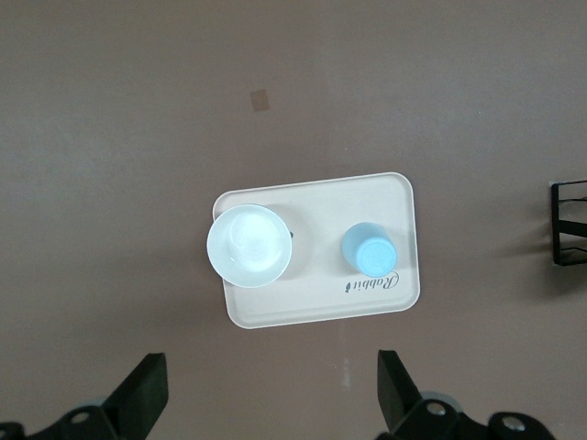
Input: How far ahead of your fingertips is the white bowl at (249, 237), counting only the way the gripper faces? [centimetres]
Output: 37.4 centimetres.
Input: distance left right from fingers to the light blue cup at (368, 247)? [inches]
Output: Right by 4.1 inches.
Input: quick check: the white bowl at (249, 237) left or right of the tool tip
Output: Left.
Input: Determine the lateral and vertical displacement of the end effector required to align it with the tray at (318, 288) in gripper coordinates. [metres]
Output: Right by 0.045 metres; down by 0.075 metres.
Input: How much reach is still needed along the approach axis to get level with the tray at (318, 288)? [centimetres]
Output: 39.6 centimetres.
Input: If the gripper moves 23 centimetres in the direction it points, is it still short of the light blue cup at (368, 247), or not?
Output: Yes.
